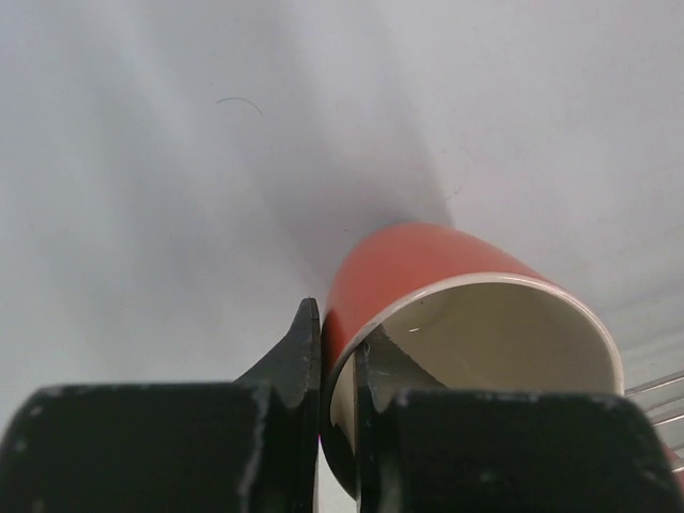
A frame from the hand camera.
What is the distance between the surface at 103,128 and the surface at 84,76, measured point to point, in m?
0.021 m

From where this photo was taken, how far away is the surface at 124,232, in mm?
183 mm

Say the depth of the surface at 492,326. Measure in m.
0.161 m

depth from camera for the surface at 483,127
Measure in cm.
18.9 cm

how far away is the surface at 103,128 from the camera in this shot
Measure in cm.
17.3 cm

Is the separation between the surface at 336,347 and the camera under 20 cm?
yes

